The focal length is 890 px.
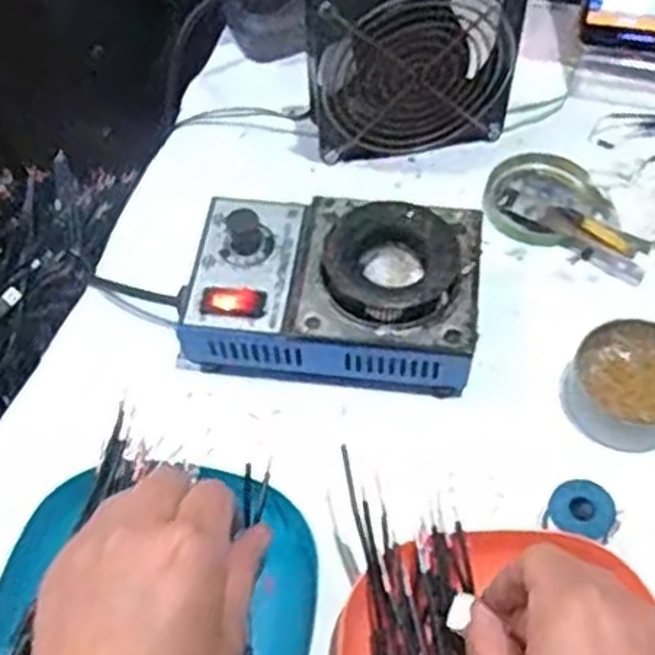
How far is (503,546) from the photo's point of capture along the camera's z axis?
38.5 cm

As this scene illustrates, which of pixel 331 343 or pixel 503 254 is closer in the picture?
pixel 331 343

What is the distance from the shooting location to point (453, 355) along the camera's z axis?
0.44 metres

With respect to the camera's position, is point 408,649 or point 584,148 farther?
point 584,148

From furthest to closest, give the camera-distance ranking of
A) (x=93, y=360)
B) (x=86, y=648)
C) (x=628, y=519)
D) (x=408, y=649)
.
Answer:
(x=93, y=360) → (x=628, y=519) → (x=408, y=649) → (x=86, y=648)

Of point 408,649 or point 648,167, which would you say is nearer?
point 408,649

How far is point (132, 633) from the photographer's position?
30.7 centimetres

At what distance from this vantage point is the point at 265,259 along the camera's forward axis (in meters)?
0.47

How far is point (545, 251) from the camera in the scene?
0.51 meters

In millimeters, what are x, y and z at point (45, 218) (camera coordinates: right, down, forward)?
(-253, -97, 802)

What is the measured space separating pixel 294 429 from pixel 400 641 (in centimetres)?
12.6

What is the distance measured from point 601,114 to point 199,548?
1.312 feet

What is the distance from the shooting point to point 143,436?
417 mm

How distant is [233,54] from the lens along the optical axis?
62.3 cm

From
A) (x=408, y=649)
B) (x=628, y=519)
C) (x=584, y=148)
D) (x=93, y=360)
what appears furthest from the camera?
(x=584, y=148)

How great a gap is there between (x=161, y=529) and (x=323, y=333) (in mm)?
146

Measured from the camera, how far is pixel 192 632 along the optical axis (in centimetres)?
31.6

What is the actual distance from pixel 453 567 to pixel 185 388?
0.573 feet

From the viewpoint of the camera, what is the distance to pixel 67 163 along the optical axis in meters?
0.81

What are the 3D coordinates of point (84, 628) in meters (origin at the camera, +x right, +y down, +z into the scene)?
(-0.087, 0.108, 0.317)

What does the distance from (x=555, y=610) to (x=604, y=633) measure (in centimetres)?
1.8

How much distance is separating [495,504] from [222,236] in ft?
0.66

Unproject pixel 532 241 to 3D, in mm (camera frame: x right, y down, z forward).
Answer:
(121, -50, 522)
